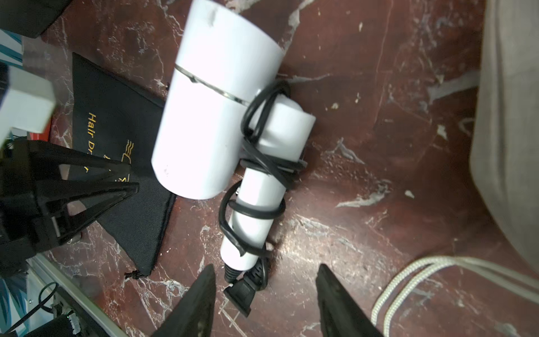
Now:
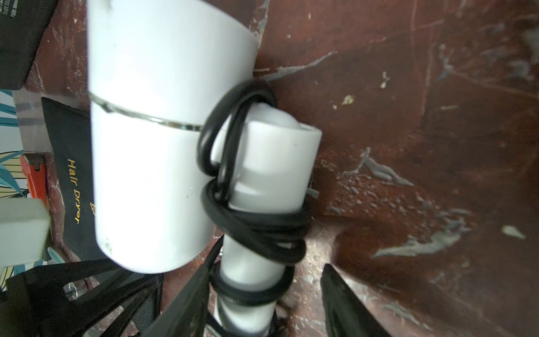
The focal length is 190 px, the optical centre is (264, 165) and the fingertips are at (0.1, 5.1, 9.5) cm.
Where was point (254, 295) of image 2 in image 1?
[261, 212]
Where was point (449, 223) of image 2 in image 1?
[380, 187]
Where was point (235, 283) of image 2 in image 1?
[249, 205]
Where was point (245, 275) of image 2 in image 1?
[257, 200]
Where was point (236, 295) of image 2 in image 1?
[249, 211]
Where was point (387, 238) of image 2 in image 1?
[345, 195]
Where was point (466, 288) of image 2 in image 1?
[383, 226]
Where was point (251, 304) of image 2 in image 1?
[259, 218]
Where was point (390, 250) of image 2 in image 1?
[346, 203]
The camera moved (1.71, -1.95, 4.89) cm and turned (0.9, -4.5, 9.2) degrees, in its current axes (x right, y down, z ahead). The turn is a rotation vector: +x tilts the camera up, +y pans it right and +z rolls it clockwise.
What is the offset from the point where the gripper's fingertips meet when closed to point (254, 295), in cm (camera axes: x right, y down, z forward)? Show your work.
Match in image 1: (261, 212)
Lens distortion: small
Corrected for the turn = (261, 212) rotated by (-0.9, 4.5, -9.2) degrees = (284, 214)
Parallax in y = 214 − 295 = -81 px
Pixels from centre = 214 − 165 = 49 px
Depth = (focal length × move down − pixels from centre × move ahead) / parallax = (190 × (-1.95) − 49 × 4.89) / (-81) = (-370.5 − 239.61) / (-81) = -610.11 / (-81) = 7.5 cm
Right of the camera ≈ -0.4 cm
Down from the camera ≈ 4.8 cm
From the fingertips = (right, down, depth) − fingertips = (-0.4, 4.8, 7.5) − (0.1, 5.1, 9.5) = (-0.5, -0.3, -2.0) cm
Between the fingers? maybe
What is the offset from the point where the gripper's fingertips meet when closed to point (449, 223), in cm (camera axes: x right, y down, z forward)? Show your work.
Match in image 1: (380, 187)
Lens distortion: small
Corrected for the turn = (380, 187) rotated by (-0.9, 4.5, -9.2) degrees = (404, 170)
Parallax in y = 170 − 223 = -53 px
Pixels from centre = 170 − 165 = 5 px
Depth = (focal length × move down − pixels from centre × move ahead) / parallax = (190 × (-1.95) − 5 × 4.89) / (-53) = (-370.5 − 24.45) / (-53) = -394.95 / (-53) = 7.5 cm
Right of the camera ≈ 7.4 cm
Down from the camera ≈ 2.1 cm
From the fingertips = (right, down, depth) − fingertips = (7.4, 2.1, 7.5) − (0.1, 5.1, 9.5) = (7.3, -3.0, -2.0) cm
Between the fingers? no
